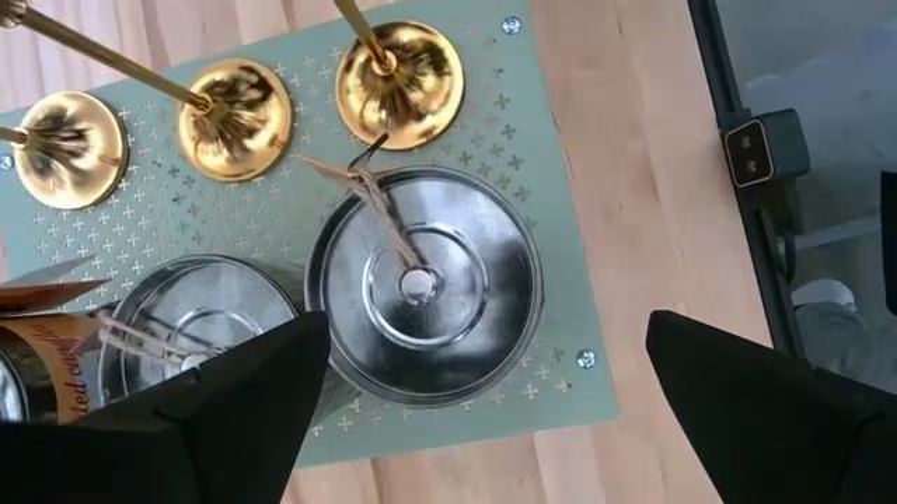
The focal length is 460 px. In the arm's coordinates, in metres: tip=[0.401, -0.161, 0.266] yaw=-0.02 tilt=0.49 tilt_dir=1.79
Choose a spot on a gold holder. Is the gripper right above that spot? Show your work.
Gold holder: at (400, 74)
Going straight down, the gripper lands at: (501, 327)
Error right in the picture ≈ -0.049 m
Error up in the picture ≈ 0.125 m
Picture right, in the arm's axes = (cos(yaw), sin(yaw)) = (cos(-0.02), sin(-0.02)) = (1.000, -0.020)
Picture up, in the arm's axes = (-sin(yaw), cos(yaw)) = (0.020, 1.000)
Move = error right × picture right + error up × picture up = -0.049 × (1.000, -0.020) + 0.125 × (0.020, 1.000) = (-0.046, 0.126) m
Target = tip + move = (0.401, -0.161) + (-0.046, 0.126) = (0.355, -0.035) m
Distance to move = √((-0.046)² + 0.126²) = 0.134 m
Lined up (within 0.02 m)? 0.134 ≥ 0.02, so no
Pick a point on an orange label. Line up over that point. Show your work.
Orange label: at (53, 333)
Going straight down, the gripper lands at: (501, 327)
Error right in the picture ≈ -0.180 m
Error up in the picture ≈ -0.003 m
Picture right, in the arm's axes = (cos(yaw), sin(yaw)) = (cos(-0.02), sin(-0.02)) = (1.000, -0.020)
Picture up, in the arm's axes = (-sin(yaw), cos(yaw)) = (0.020, 1.000)
Move = error right × picture right + error up × picture up = -0.180 × (1.000, -0.020) + (-0.003) × (0.020, 1.000) = (-0.180, 0.001) m
Target = tip + move = (0.401, -0.161) + (-0.180, 0.001) = (0.221, -0.160) m
Distance to move = √((-0.180)² + 0.001²) = 0.180 m
Already lined up (within 0.02 m)? 0.180 ≥ 0.02, so no
